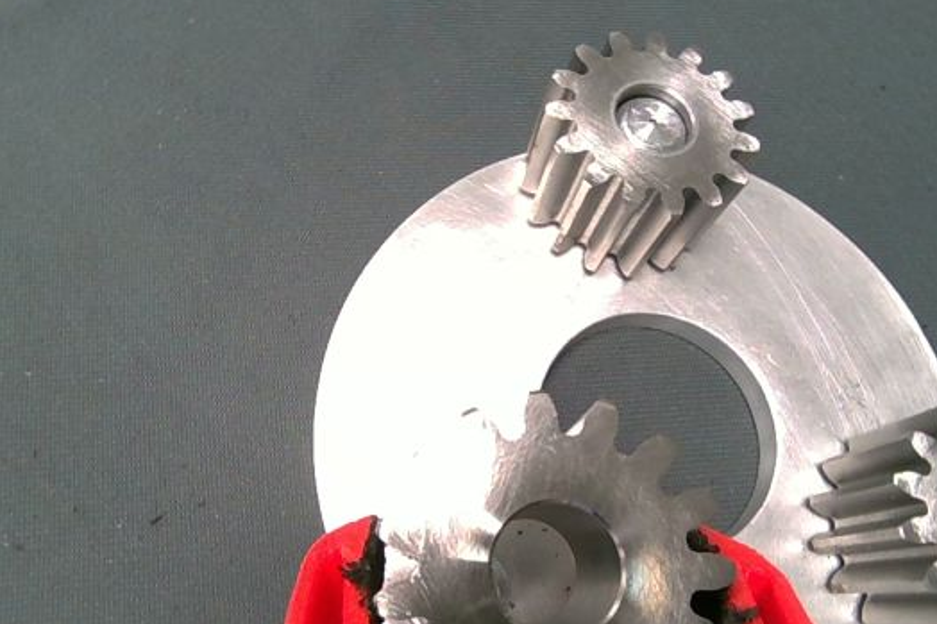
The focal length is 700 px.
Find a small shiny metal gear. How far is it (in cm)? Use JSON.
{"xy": [632, 167], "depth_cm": 12.8}
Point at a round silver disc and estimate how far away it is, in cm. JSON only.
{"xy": [458, 319], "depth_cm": 14.3}
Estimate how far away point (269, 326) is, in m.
0.143
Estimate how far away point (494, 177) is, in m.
0.154
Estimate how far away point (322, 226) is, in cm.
15.1
